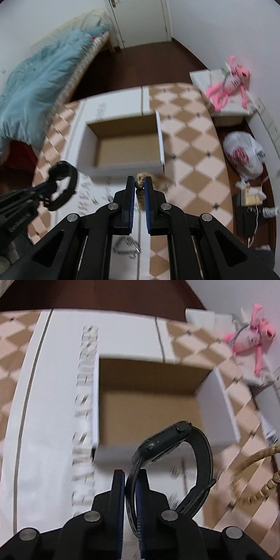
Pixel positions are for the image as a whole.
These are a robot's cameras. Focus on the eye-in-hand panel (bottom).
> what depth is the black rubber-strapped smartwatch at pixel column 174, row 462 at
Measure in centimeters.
28.9
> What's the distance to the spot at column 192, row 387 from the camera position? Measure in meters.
0.335
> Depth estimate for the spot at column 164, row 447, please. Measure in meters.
0.122
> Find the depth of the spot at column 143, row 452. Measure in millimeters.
118
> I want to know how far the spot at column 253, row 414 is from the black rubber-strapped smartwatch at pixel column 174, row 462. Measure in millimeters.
212
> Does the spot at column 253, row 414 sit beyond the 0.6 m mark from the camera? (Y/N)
N
